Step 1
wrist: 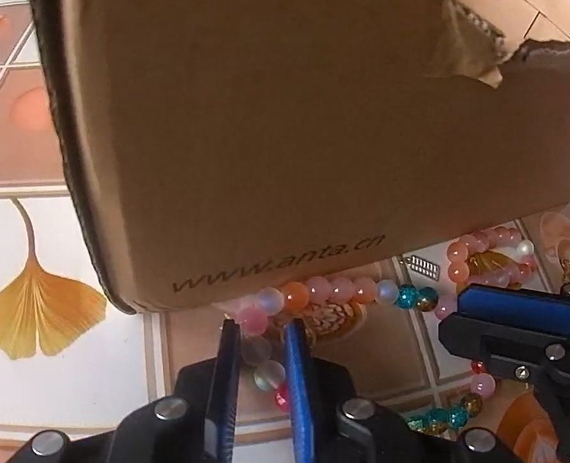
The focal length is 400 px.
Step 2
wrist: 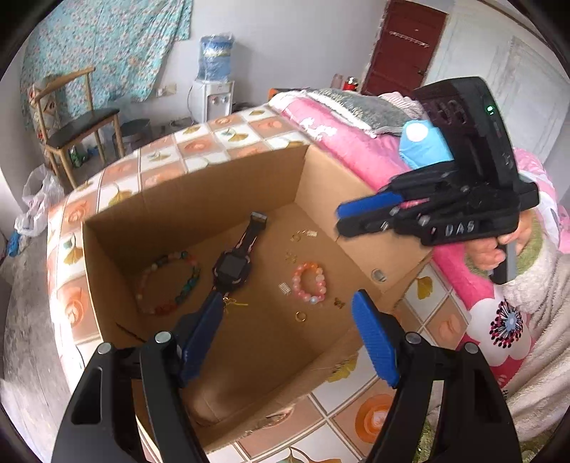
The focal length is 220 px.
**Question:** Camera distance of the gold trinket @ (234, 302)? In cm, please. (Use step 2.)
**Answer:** 24.1

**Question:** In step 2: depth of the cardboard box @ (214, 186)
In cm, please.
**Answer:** 23.6

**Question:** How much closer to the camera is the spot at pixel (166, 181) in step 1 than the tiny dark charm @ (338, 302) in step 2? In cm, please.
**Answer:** 18.8

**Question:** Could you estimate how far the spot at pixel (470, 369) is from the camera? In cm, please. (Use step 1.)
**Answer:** 13.8

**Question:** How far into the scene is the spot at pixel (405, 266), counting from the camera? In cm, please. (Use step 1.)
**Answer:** 16.0

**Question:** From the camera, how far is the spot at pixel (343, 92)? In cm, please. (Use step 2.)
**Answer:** 63.0

